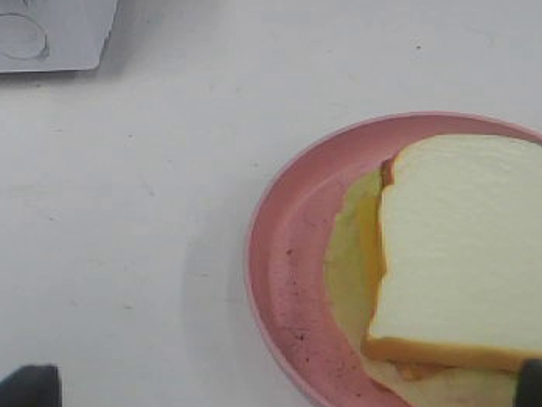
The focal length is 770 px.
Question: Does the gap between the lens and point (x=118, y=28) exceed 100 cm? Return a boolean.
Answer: False

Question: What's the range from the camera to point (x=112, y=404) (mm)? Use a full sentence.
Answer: Looking through the camera, point (x=112, y=404) is about 381 mm away.

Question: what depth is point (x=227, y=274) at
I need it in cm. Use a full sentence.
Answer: The distance between the lens and point (x=227, y=274) is 42.9 cm.

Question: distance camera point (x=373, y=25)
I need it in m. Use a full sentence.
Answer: The camera sees point (x=373, y=25) at a depth of 0.566 m.

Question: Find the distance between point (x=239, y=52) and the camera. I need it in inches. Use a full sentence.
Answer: From the lens, point (x=239, y=52) is about 21.8 in away.

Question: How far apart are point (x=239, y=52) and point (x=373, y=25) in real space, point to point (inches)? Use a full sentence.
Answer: The distance separating point (x=239, y=52) and point (x=373, y=25) is roughly 3.9 in.

